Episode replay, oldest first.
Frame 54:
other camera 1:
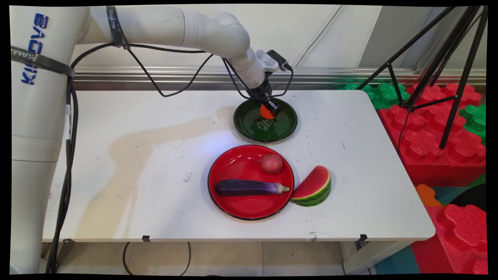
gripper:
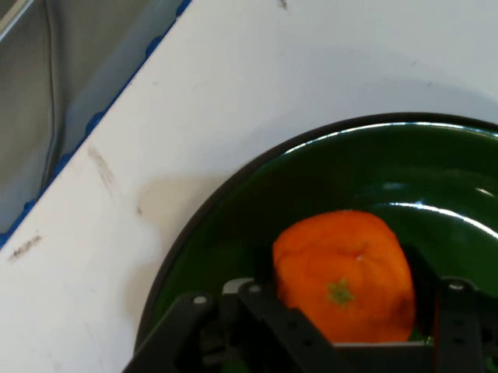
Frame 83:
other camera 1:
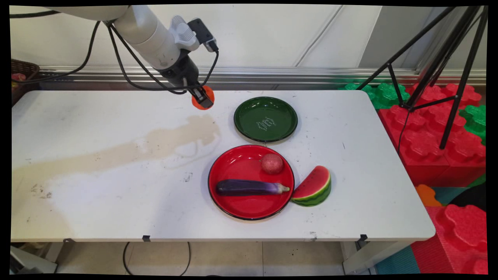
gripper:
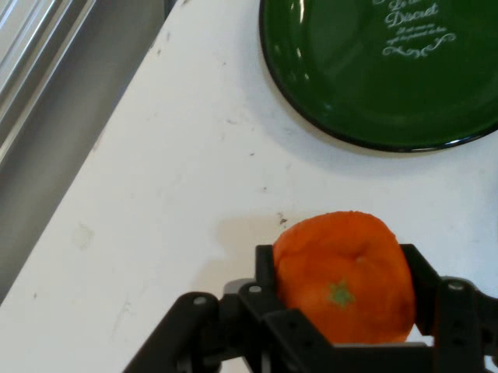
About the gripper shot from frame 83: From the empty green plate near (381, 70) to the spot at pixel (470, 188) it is 11.1 centimetres.
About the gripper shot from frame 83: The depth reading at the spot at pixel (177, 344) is 11.4 centimetres.
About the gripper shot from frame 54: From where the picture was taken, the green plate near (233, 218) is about 20.6 centimetres away.
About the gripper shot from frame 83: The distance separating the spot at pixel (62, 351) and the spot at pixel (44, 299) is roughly 4.7 centimetres.
